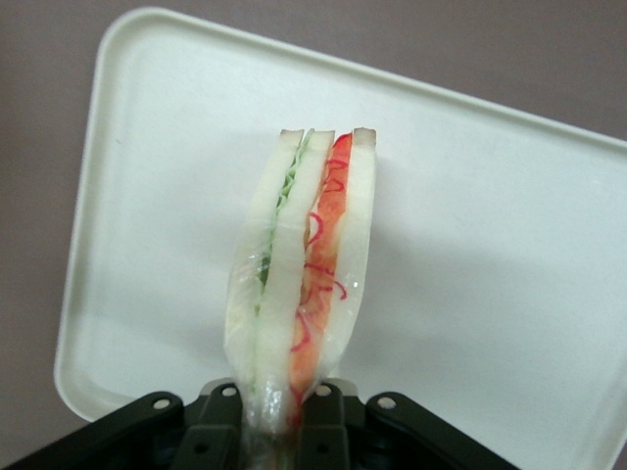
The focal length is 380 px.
Find the depth of the spot at pixel 406,15.
[1] 21.4cm
[2] 11.1cm
1
Tell me the distance from the camera to the spot at pixel 333,352.
[1] 25.9cm
[2] 5.5cm
[3] 12.0cm
3
what depth is the spot at pixel 406,42 at
[1] 10.4cm
[2] 21.7cm
[3] 2.4cm
[4] 5.0cm
2
In this picture, how far from the camera is the spot at pixel 245,19?
[1] 13.6cm
[2] 21.7cm
2
Camera-to-spot at pixel 83,161 range?
[1] 45.7cm
[2] 23.4cm
[3] 89.3cm
[4] 11.9cm
2
Length of the straight line joining the spot at pixel 333,352 and the spot at pixel 83,161?
[1] 80.0cm
[2] 20.6cm
[3] 40.6cm
[4] 10.5cm
2
Depth estimate for the spot at pixel 27,349, please.
[1] 38.2cm
[2] 26.4cm
2
Is the spot at pixel 21,231 at less than 10cm from the camera?
[1] Yes
[2] No
2
